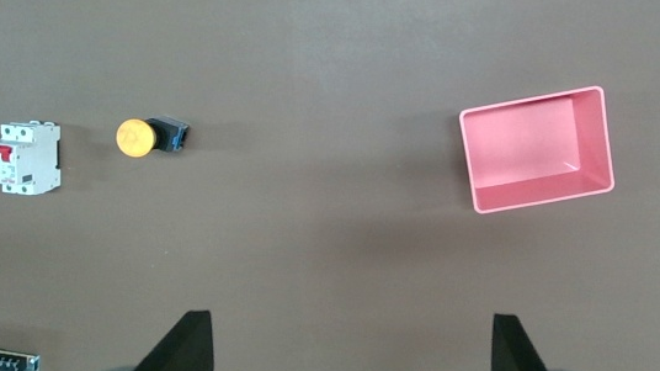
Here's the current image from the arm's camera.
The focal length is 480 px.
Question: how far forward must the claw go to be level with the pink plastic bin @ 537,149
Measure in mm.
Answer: 384

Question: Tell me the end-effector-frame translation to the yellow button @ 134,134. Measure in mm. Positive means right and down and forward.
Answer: (-244, -40, 327)

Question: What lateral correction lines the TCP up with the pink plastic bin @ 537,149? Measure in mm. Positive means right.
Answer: 185

